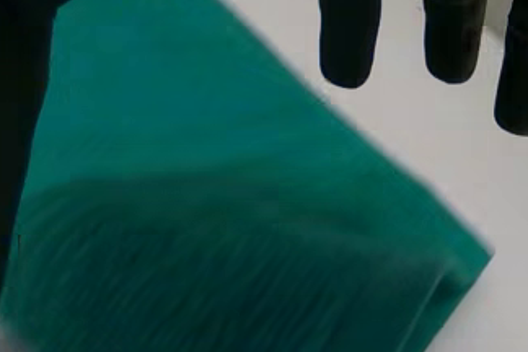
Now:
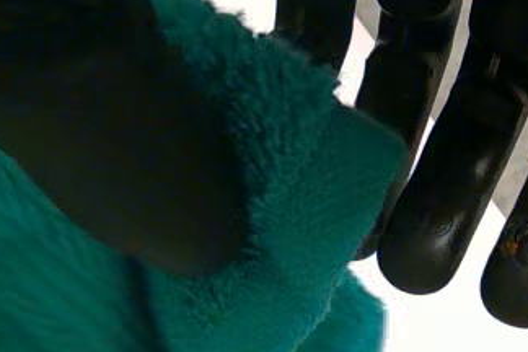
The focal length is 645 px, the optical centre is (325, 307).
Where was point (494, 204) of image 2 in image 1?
out of view
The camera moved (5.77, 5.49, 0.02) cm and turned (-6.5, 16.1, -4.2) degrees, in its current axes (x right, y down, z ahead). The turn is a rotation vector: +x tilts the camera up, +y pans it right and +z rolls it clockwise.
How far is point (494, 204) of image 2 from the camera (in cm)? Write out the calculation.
Same point in image 1: out of view, so can't triangulate
Estimated depth ≈ 65.3 cm
